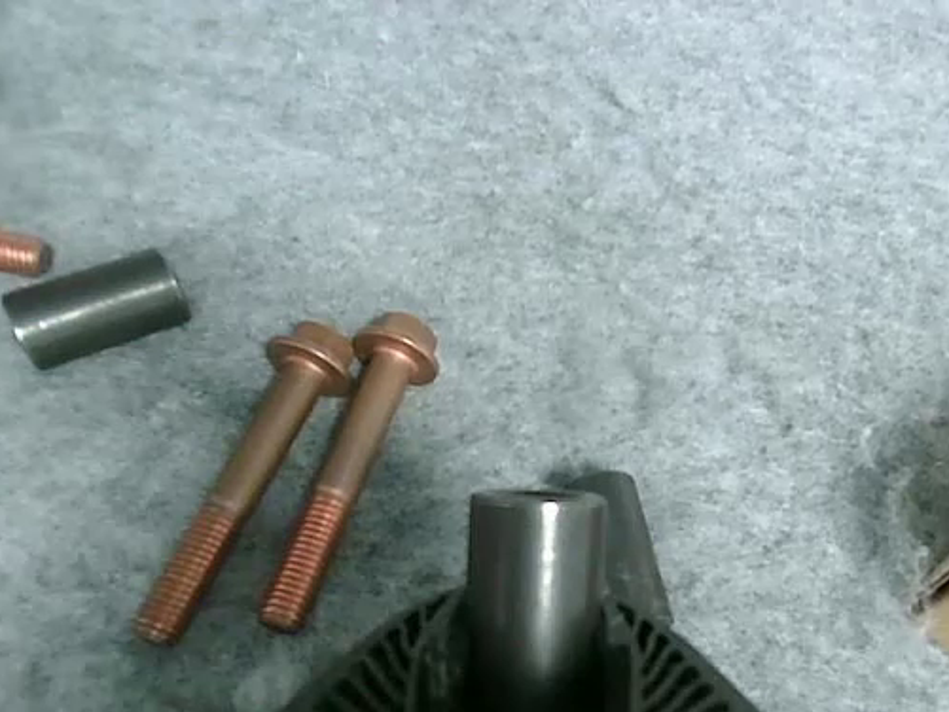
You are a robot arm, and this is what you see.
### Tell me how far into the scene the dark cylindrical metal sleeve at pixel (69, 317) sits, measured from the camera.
Around 18 cm

